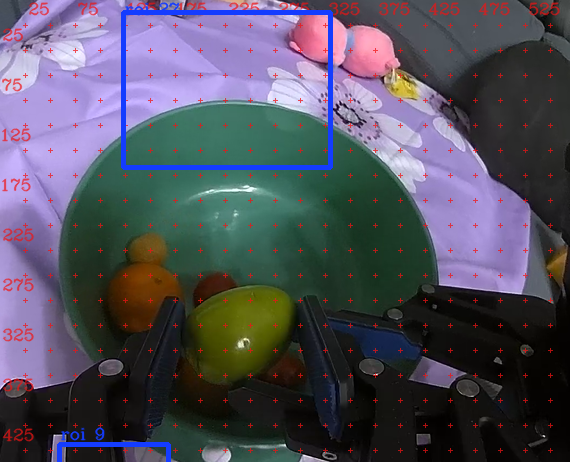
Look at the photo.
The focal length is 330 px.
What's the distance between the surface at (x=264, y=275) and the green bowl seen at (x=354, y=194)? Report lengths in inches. Estimated: 3.4 inches.
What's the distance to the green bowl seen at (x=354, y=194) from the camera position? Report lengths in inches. 9.3 inches.
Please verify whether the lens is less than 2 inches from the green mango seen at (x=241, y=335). No
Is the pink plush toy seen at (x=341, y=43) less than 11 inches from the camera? No
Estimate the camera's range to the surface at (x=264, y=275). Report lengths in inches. The depth is 9.1 inches.
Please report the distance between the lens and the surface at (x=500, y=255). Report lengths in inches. Around 14.7 inches.
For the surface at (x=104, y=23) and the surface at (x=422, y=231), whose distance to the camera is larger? The surface at (x=104, y=23), by depth.
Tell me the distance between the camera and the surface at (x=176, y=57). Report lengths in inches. The camera is 13.1 inches from the surface at (x=176, y=57).
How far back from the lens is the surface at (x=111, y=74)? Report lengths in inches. Its depth is about 11.2 inches.
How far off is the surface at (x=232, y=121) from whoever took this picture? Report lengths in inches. Around 8.5 inches.
